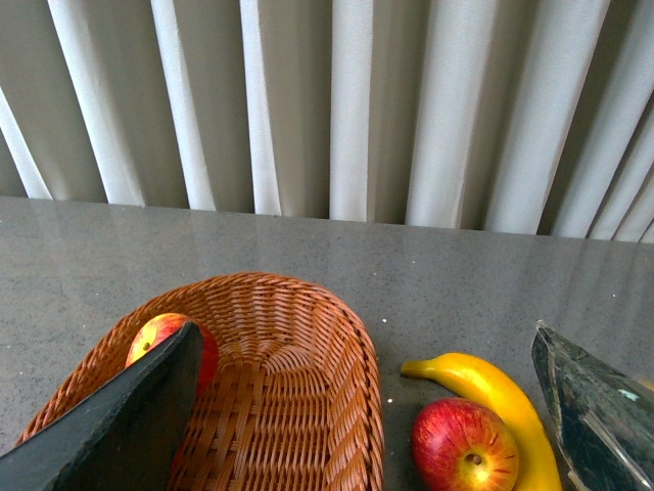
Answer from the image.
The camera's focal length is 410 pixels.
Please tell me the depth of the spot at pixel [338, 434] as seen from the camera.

316 mm

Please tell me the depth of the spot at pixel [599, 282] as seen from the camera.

550 mm

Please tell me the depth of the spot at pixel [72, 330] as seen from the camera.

463 mm

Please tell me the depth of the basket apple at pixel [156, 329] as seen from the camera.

337 mm

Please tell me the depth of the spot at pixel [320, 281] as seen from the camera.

545 mm

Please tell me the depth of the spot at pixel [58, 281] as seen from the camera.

546 mm

